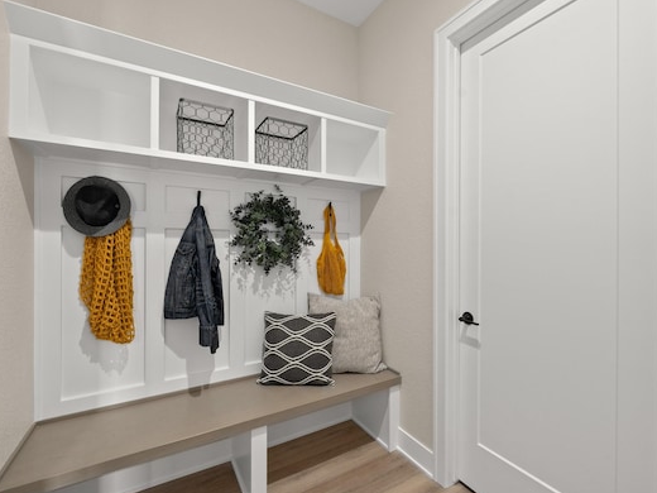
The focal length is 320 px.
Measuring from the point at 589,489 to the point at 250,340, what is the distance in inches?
64.3

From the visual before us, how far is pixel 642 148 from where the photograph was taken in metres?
0.95

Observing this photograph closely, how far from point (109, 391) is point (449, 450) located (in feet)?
5.50

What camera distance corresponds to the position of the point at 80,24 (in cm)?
127

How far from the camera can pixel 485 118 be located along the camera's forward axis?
1.45 metres

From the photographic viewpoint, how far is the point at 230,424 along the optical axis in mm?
1425

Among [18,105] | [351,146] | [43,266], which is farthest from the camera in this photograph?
[351,146]

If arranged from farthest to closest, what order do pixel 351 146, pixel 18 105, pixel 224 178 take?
pixel 351 146 → pixel 224 178 → pixel 18 105

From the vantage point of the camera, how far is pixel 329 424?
7.01 feet

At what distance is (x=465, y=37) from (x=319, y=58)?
986mm

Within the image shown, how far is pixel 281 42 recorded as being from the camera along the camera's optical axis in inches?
79.2

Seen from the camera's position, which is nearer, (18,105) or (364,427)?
(18,105)

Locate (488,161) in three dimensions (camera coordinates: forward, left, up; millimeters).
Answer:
(1439, -740, 393)

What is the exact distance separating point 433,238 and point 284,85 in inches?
42.9

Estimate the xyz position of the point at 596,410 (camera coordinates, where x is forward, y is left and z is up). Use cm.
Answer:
(107, -94, -57)

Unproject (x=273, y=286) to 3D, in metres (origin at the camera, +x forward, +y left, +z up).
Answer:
(1.98, 0.33, -0.24)

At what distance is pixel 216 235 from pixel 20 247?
764mm

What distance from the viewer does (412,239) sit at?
70.4 inches

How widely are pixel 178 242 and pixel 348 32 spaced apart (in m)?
1.81

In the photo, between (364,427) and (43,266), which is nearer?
(43,266)

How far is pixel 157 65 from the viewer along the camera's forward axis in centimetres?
145

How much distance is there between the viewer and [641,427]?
37.6 inches

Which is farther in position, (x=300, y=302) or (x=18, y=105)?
(x=300, y=302)
